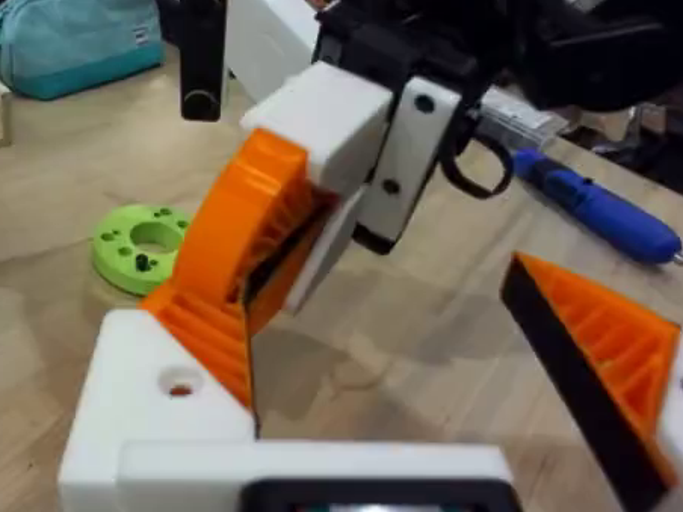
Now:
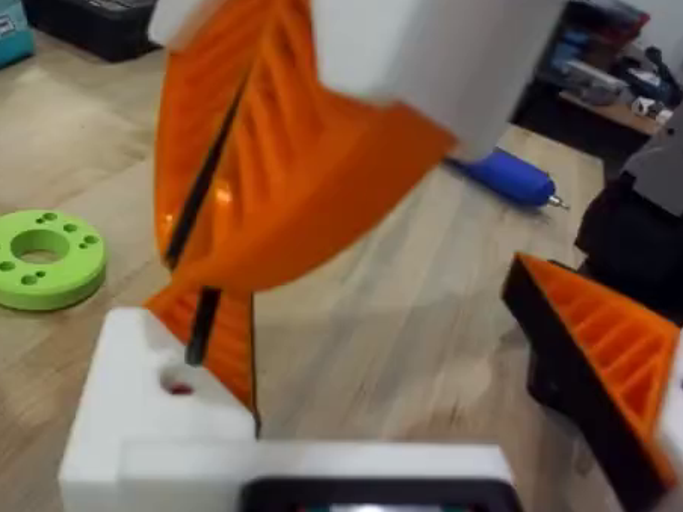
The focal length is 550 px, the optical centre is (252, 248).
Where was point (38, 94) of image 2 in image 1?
[164, 100]
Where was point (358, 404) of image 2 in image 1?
[444, 433]
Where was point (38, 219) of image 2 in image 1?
[155, 213]
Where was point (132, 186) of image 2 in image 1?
hidden
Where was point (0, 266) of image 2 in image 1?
[119, 251]
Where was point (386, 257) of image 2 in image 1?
[485, 293]
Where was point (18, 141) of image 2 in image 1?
[143, 141]
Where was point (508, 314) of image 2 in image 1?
hidden
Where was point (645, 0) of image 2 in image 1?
out of view
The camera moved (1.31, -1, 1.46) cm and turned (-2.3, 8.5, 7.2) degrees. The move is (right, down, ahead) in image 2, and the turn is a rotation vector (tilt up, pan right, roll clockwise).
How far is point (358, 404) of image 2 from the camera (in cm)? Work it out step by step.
Same point in image 1: (444, 433)
Lens distortion: small
Without the rotation = (444, 433) rotated by (2.3, -8.5, -7.2) degrees = (374, 383)
Shift in y = 383 - 404 = -21 px
Pixels from centre = 383 - 248 = 135 px
Depth = (focal length × move down - pixels from centre × move ahead) / shift = (550 × (-1) - 135 × 1.46) / (-21) = (-550 - 197.1) / (-21) = -747.1 / (-21) = 35.6 cm
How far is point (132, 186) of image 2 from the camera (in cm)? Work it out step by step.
Same point in image 1: hidden, so can't triangulate
Depth by eye ≈ 49.2 cm
